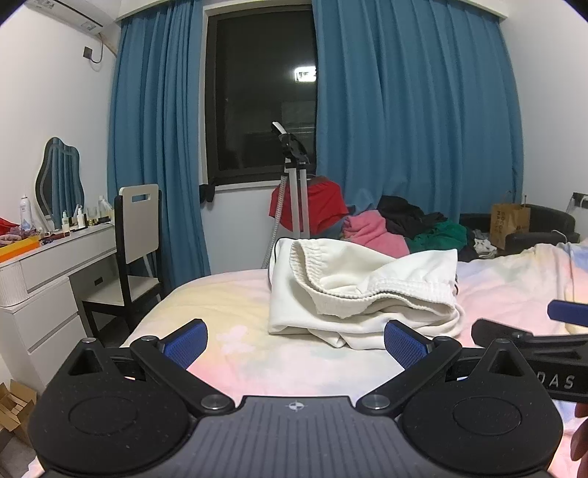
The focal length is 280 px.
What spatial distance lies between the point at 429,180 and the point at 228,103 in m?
1.606

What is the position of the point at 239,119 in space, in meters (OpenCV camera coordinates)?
(-0.447, -1.034, 1.865)

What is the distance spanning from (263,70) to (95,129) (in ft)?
4.888

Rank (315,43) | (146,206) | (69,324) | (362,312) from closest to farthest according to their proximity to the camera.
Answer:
(362,312)
(69,324)
(146,206)
(315,43)

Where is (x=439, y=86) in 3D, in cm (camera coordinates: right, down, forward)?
(103.8, -124.6, 154.0)

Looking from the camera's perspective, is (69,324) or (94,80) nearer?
(69,324)

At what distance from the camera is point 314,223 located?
1455mm

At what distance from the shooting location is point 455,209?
5.688 ft

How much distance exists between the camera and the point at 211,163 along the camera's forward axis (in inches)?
75.71

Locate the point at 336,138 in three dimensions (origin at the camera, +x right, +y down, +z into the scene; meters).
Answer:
(0.249, -0.765, 1.665)

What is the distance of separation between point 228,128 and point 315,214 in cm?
107.5

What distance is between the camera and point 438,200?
1743mm

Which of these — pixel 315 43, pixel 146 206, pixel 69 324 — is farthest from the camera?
pixel 315 43

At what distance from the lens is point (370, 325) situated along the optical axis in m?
0.432

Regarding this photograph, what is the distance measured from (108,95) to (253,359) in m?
2.640

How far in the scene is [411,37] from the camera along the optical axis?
1.430 m

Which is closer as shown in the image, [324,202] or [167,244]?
[324,202]

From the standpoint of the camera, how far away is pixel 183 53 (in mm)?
1579

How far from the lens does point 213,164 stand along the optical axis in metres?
1.924

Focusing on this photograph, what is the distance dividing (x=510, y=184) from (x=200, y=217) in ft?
8.143

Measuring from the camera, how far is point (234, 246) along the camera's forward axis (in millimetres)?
1988

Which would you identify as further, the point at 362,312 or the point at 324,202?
the point at 324,202

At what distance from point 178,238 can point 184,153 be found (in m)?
0.633
